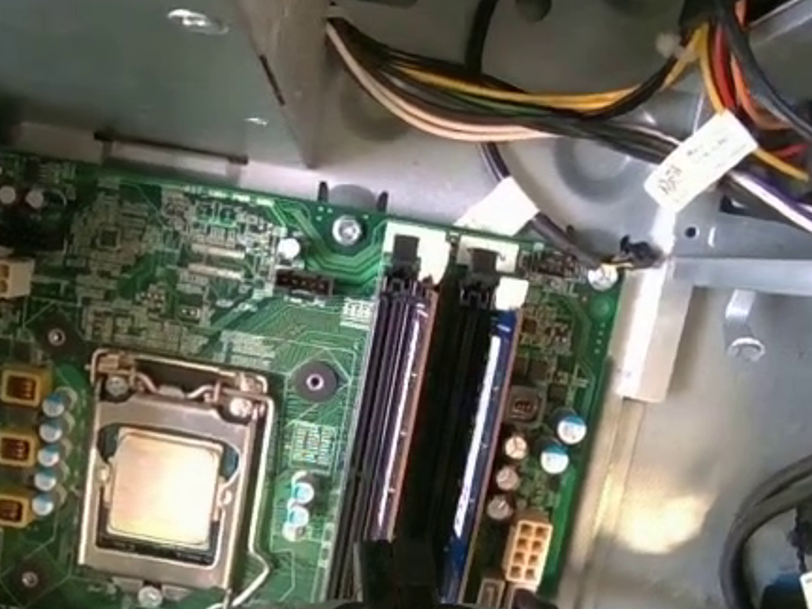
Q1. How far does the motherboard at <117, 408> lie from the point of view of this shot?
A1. 8.3 in

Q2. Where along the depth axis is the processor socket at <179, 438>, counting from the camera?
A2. 8.3 in

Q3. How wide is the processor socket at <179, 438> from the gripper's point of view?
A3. 2.0 in

